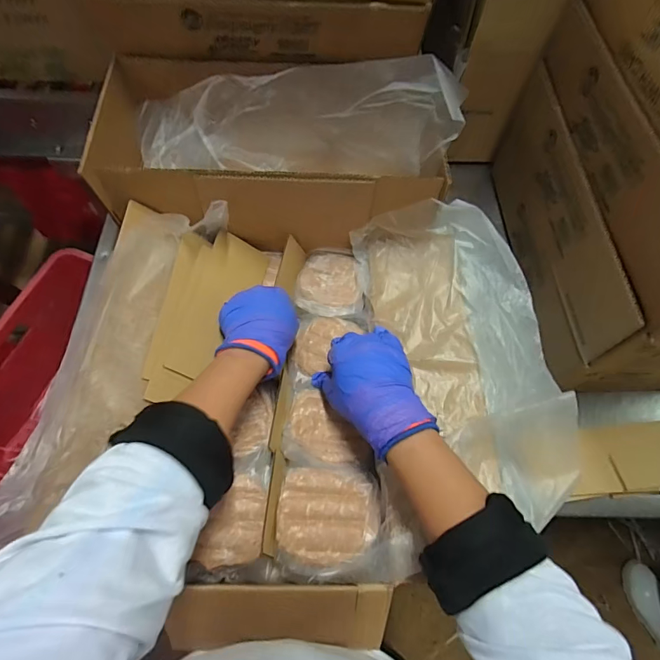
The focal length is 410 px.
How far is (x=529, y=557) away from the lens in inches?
11.30

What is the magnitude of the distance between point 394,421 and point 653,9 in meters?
0.441

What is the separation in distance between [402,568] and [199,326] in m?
0.320

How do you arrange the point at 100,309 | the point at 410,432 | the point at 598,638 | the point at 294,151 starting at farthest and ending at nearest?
1. the point at 294,151
2. the point at 100,309
3. the point at 410,432
4. the point at 598,638

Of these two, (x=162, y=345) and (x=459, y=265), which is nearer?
(x=162, y=345)

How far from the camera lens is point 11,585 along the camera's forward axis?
0.199 m

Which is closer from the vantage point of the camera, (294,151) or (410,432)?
(410,432)

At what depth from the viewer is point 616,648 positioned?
255 mm

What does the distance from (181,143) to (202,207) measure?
0.436 ft

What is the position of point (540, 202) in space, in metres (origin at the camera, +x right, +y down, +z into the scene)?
(0.280, -0.169, 0.559)

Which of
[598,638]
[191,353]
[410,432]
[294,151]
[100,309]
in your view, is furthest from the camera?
[294,151]

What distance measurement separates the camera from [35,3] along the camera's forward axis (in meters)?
0.600

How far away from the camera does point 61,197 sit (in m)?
1.145

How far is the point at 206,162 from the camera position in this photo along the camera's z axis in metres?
0.531

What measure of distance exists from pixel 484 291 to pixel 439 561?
299 millimetres

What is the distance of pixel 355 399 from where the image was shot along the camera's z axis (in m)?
0.383

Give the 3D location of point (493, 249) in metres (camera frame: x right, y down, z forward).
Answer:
(0.191, -0.094, 0.489)

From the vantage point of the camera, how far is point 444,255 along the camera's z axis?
505 mm

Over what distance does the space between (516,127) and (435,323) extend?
1.193 ft

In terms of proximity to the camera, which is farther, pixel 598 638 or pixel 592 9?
pixel 592 9

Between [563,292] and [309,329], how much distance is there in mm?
315

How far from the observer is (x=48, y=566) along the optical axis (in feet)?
0.691

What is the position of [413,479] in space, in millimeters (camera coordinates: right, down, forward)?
(68, 122, 334)
